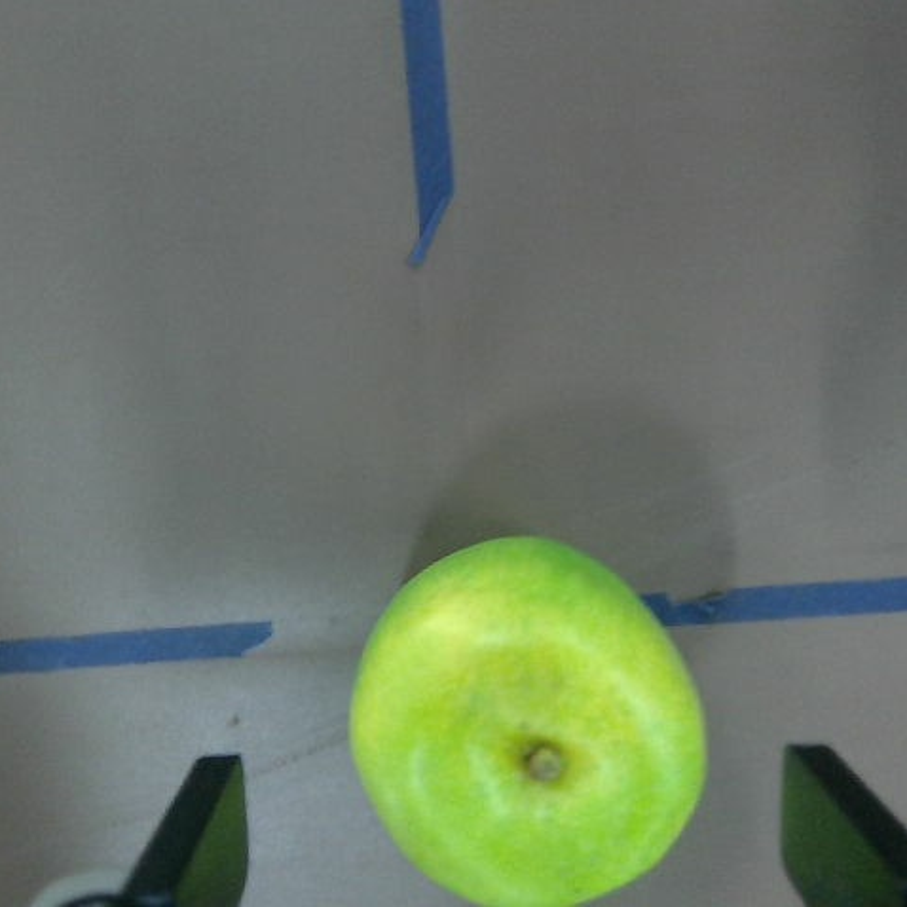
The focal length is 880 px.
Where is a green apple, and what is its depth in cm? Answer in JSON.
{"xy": [528, 718], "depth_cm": 19.0}
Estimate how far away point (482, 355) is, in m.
0.22
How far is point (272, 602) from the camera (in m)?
0.23
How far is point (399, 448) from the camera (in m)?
0.23
